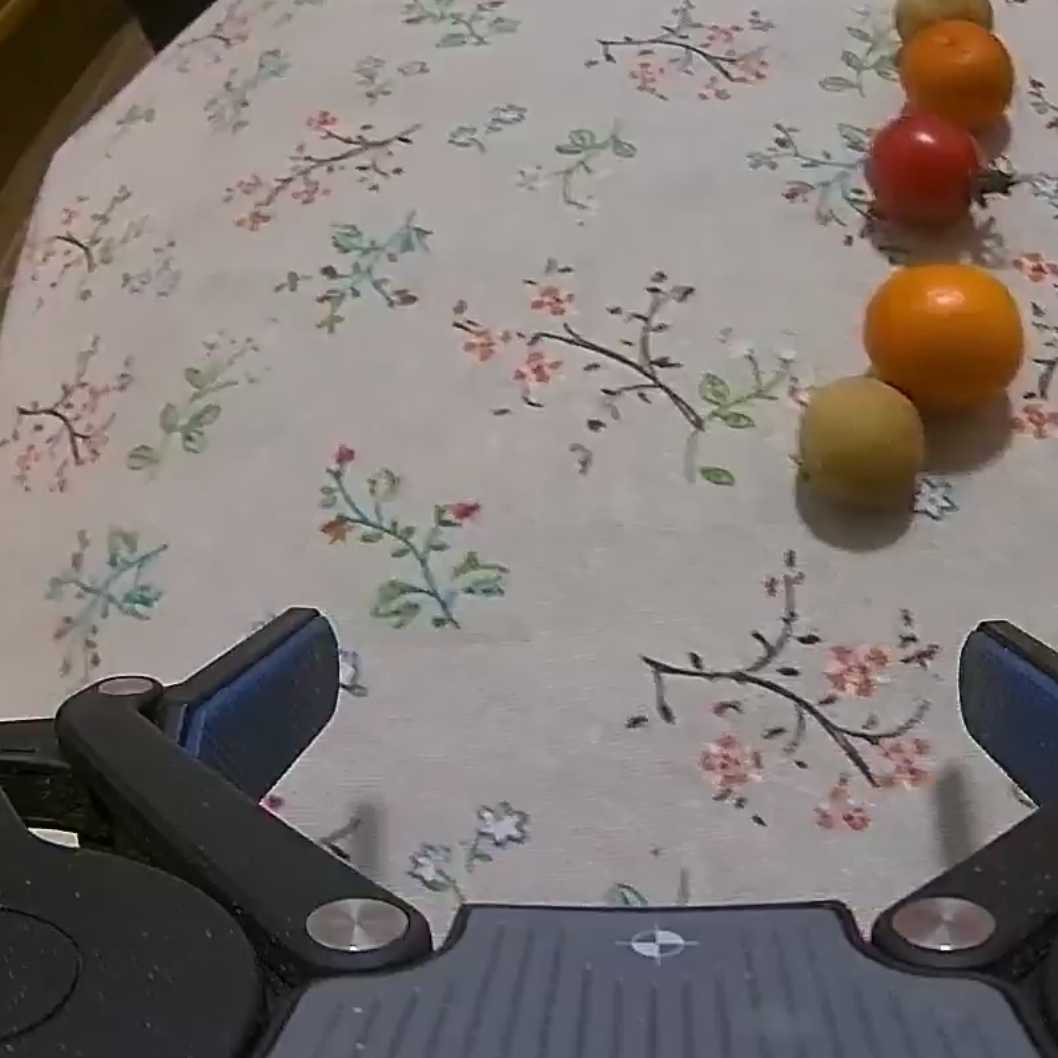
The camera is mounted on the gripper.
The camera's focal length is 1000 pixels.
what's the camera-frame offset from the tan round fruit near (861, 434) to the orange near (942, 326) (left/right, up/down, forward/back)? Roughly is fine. right: 17 mm, then up: 20 mm, then forward: 4 mm
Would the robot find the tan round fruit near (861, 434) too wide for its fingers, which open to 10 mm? yes
